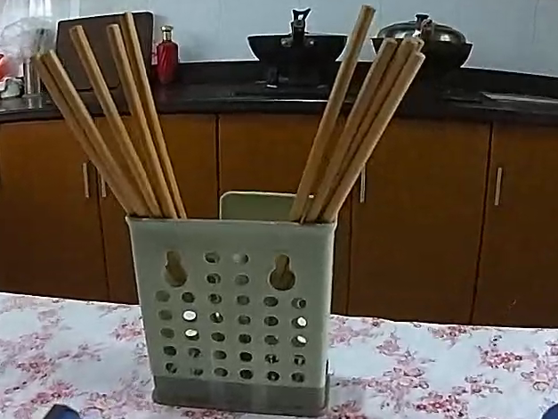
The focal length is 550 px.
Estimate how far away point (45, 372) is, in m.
0.407
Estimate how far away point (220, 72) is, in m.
1.935
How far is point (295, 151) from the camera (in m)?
1.476
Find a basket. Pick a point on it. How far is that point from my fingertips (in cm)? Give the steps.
Where the fingertips would meet: at (319, 410), depth ≈ 12.9 cm
Basket: at (235, 294), depth ≈ 34.6 cm
Forward = object depth - fingertip depth = 34.6 - 12.9 = 21.7 cm
Right of the fingertips ≈ -5.2 cm
Down from the fingertips ≈ -1.4 cm
Total distance = sqrt(forward^2 + right^2 + down^2) = sqrt(21.7^2 + (-5.2)^2 + (-1.4)^2) = 22.4 cm
